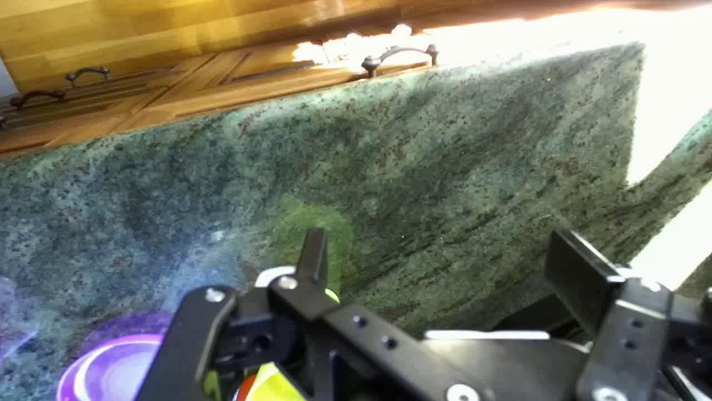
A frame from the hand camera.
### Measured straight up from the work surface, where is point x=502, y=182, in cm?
0.0 cm.

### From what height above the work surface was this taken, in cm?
36.3 cm.

